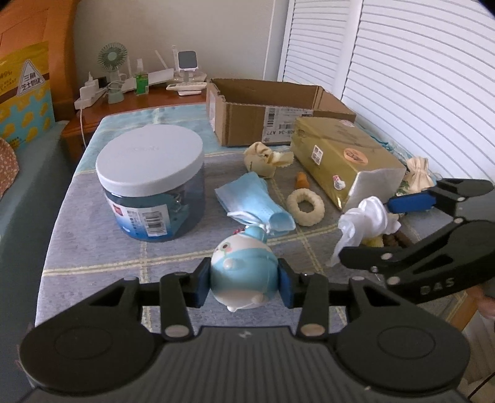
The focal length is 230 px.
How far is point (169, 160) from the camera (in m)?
0.171
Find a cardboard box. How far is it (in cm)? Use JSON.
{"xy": [351, 167], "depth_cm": 21.3}
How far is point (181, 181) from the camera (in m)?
0.170
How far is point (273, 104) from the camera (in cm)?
41.7
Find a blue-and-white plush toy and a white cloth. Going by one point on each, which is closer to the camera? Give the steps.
Blue-and-white plush toy: at (243, 272), depth ≈ 12.2 cm
White cloth: at (365, 221), depth ≈ 18.8 cm
Compare the depths: 12.2 < 18.8
Closer: blue-and-white plush toy
